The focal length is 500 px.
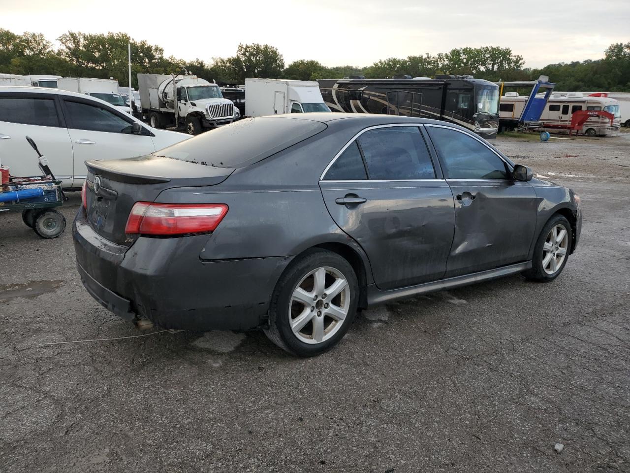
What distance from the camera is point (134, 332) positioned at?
3.58 meters

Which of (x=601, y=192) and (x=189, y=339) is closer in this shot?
(x=189, y=339)

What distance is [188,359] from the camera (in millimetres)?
3258

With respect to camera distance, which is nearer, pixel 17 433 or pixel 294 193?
pixel 17 433

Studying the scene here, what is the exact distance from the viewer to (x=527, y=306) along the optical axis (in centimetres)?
447

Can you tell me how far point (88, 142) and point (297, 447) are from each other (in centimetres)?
629

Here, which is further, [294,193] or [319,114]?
[319,114]

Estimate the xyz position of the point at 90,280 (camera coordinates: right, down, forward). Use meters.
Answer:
(-1.45, 0.28, 3.23)

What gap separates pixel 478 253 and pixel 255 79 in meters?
23.5

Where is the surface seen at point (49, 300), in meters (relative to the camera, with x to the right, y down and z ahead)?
(-2.19, 0.53, 4.13)

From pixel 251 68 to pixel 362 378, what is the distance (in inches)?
2986

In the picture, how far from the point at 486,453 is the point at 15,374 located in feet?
8.81

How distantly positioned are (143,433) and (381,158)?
2359 mm

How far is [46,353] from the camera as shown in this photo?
3242mm

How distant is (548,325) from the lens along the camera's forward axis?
408cm

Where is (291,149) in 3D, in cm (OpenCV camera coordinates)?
(-16, -57, 327)

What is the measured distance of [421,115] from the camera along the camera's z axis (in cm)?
2633

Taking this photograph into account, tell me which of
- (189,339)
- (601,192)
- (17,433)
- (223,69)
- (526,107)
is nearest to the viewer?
(17,433)

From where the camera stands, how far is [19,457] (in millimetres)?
2297

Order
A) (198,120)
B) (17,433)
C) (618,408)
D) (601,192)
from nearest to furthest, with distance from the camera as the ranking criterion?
(17,433), (618,408), (601,192), (198,120)

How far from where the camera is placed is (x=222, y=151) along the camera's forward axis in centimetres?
346

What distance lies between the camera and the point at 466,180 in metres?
4.12

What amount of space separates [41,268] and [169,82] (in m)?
23.7
